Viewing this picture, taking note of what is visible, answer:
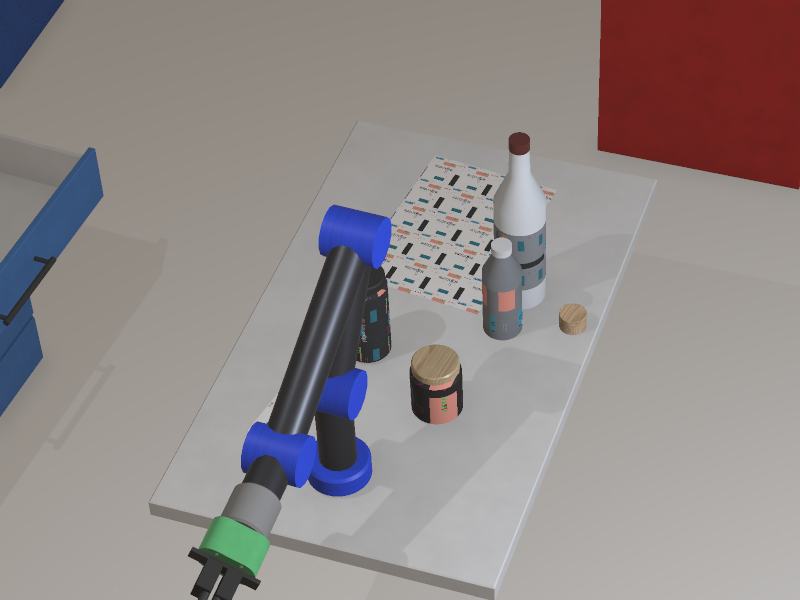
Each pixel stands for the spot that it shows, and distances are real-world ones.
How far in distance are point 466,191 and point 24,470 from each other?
1.085 metres

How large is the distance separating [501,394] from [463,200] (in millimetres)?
414

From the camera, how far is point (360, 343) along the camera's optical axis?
10.770ft

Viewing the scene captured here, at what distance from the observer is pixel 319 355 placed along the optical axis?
9.621 feet

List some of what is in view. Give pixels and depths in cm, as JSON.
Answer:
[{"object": "jar", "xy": [436, 384], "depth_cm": 316.6}]

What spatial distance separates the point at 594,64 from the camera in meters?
4.893

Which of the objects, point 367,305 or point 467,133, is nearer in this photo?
point 367,305

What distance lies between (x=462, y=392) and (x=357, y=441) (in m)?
0.170

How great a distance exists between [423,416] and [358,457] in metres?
0.127

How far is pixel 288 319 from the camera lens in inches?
133.37

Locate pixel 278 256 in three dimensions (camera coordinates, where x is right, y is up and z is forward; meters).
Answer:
(-0.240, 0.086, 4.513)

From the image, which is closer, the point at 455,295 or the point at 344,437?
the point at 344,437

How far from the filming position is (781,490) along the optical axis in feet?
13.244

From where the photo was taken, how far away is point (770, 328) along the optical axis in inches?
169.99

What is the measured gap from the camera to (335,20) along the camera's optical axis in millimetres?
5038

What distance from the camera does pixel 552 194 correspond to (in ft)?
11.668

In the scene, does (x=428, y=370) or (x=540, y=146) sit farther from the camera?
(x=540, y=146)

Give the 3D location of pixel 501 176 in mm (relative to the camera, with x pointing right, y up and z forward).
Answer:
(160, 194, 3591)
